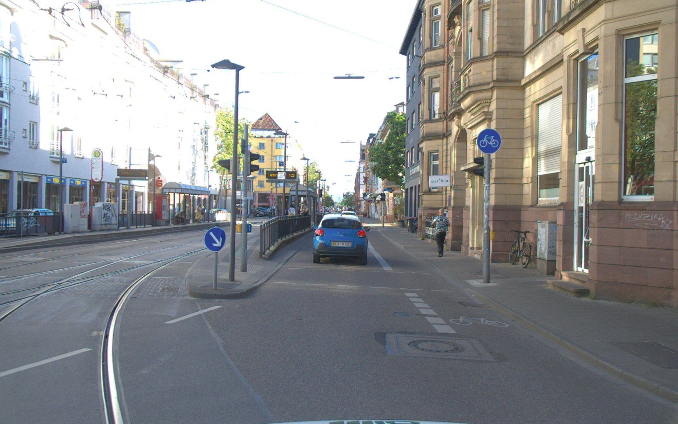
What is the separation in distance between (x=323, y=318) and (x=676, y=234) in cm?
651

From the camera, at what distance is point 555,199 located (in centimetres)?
1547

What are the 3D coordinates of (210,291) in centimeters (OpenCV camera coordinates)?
(-224, 132, 957)

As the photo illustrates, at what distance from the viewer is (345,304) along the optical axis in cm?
866

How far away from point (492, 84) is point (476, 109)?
5.85 feet

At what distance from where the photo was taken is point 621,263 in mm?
10376

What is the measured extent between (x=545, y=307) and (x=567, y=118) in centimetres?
820

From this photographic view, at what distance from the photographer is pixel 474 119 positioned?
20.2 meters

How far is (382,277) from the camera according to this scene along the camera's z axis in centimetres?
1331

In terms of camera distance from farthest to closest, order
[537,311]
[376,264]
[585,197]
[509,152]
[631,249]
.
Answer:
[509,152], [376,264], [585,197], [631,249], [537,311]

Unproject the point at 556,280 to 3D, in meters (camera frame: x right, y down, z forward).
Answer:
(4.40, 1.43, 11.83)

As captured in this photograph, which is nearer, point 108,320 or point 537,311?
point 108,320

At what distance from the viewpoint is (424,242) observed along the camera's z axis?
29744 millimetres

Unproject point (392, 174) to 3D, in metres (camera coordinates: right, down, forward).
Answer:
(5.06, -3.42, 60.70)

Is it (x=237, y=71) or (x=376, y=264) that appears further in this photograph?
(x=376, y=264)

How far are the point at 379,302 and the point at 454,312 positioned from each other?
49.7 inches

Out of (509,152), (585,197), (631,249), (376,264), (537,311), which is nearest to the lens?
(537,311)

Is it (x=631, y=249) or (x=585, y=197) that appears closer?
(x=631, y=249)

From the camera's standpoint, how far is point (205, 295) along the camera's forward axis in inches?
363

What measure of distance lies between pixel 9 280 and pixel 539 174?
558 inches

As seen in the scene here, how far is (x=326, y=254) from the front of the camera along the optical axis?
1746cm

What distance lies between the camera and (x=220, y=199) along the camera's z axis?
76454mm

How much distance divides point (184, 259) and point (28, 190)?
1207 inches
